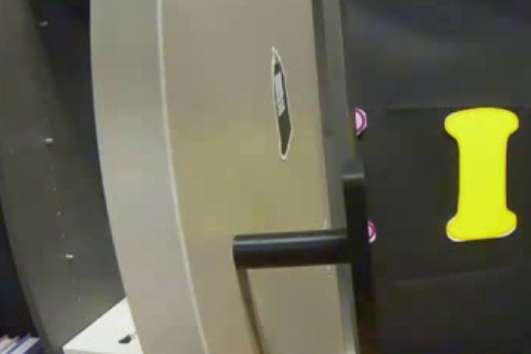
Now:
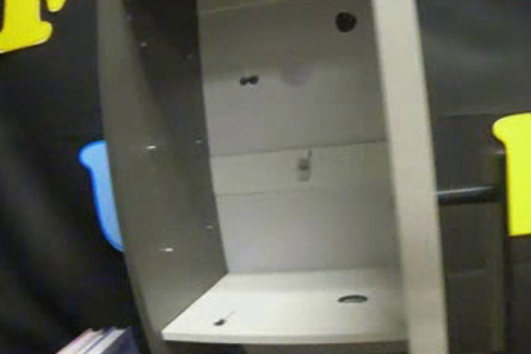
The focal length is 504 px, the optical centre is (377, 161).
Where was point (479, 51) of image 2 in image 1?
[431, 40]
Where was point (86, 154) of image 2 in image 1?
hidden
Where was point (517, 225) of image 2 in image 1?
[467, 229]
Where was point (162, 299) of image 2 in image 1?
[61, 310]
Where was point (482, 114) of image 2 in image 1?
[432, 108]
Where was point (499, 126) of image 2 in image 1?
[451, 122]
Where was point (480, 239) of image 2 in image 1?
[426, 244]
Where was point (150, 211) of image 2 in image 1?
[47, 212]
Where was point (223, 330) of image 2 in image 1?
[127, 348]
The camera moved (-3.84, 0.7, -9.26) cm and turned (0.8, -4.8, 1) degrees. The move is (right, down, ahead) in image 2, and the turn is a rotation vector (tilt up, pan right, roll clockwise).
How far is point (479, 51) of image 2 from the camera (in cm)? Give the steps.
Match in image 1: (431, 40)
Lens distortion: too large to triangulate
Depth by eye: about 107.7 cm
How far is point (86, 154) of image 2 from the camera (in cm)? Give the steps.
Match in image 1: hidden, so can't triangulate
Depth by eye: about 91.5 cm
